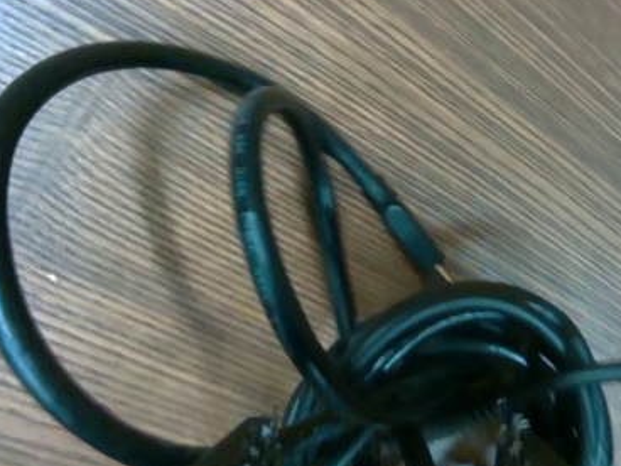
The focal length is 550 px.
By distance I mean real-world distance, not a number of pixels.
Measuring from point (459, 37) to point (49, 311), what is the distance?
0.13 metres

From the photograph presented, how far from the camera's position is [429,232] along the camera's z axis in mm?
164

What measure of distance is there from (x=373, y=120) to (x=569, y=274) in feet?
0.29

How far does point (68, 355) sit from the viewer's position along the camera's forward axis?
14.5 centimetres

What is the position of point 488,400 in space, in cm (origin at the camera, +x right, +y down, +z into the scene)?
(4.8, 4.6, 14.2)

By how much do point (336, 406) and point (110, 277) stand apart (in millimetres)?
67

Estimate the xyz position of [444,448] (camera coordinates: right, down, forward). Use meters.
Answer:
(0.045, 0.072, 0.175)

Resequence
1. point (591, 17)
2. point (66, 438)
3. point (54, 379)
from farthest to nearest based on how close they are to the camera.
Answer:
point (591, 17) > point (66, 438) > point (54, 379)

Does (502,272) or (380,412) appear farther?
(502,272)

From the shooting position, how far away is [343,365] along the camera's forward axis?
4.97 inches

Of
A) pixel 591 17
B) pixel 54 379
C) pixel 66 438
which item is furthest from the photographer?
pixel 591 17

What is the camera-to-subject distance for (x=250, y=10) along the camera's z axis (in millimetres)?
145

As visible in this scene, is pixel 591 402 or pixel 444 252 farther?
pixel 444 252

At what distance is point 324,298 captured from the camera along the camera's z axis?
15.9 centimetres

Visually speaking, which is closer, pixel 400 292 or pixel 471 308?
pixel 471 308

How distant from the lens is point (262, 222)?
106mm

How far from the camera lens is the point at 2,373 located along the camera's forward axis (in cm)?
14.2

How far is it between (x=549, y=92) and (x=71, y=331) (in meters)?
0.15

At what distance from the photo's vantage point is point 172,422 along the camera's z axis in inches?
6.03

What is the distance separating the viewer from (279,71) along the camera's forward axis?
14.8cm

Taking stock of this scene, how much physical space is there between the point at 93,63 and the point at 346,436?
103 mm

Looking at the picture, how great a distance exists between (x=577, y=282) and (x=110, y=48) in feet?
0.52

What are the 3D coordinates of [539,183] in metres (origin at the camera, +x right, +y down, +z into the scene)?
(0.075, -0.016, 0.171)
